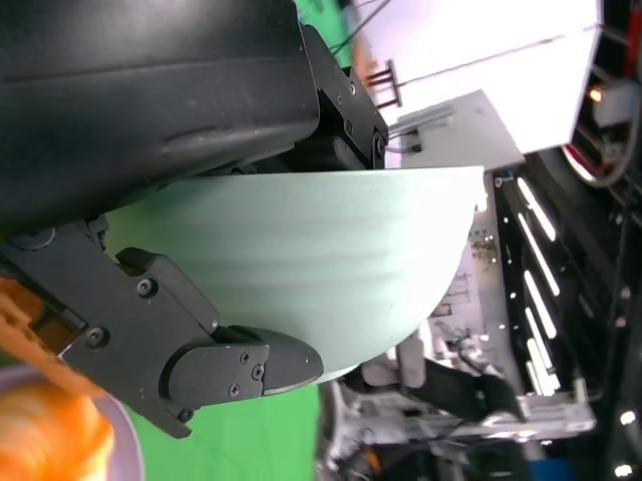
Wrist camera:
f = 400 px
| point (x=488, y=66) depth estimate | 1823 millimeters |
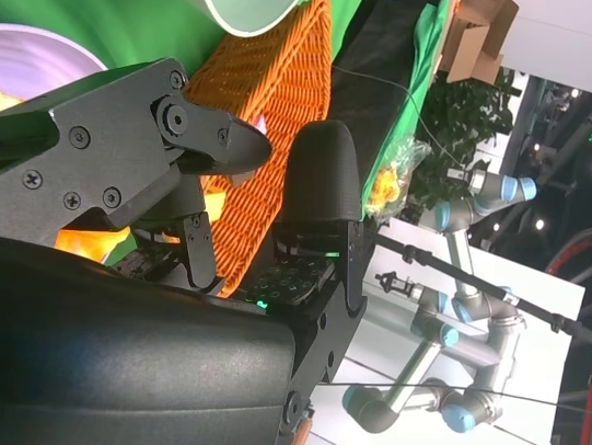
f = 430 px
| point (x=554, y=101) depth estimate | 4446 millimeters |
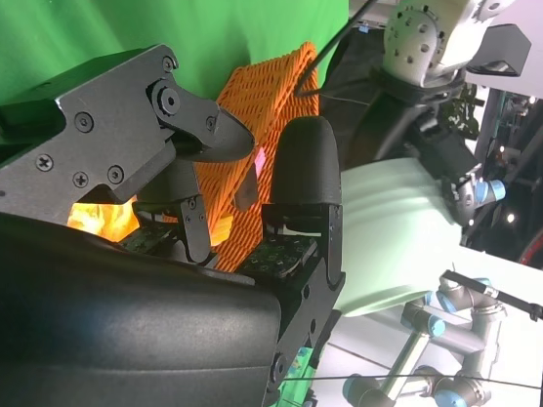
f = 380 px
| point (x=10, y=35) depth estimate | 207 millimeters |
